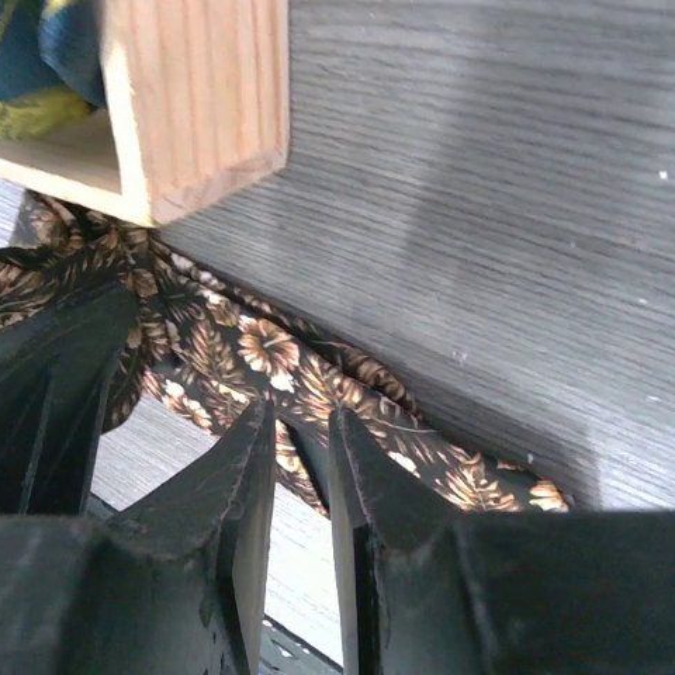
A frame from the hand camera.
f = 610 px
[request] Give me the fingertip distance to the fabric located at (221, 350). (Unit: cm) Roughly is fine. Just the number.
[reply] 6
